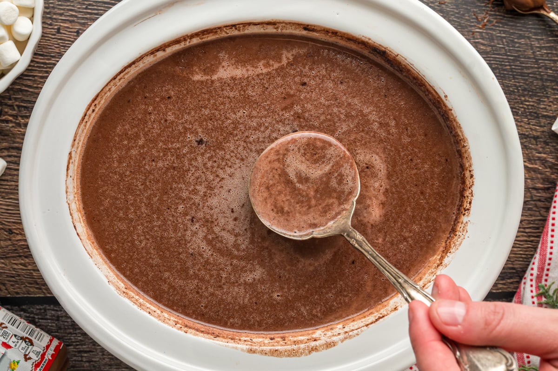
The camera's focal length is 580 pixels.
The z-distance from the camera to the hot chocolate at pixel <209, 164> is 408 millimetres.
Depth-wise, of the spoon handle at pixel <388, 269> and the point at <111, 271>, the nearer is the spoon handle at pixel <388, 269>.
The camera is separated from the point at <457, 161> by 411 millimetres.
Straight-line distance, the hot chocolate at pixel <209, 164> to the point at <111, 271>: 102 millimetres.
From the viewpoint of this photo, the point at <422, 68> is 400 millimetres away.
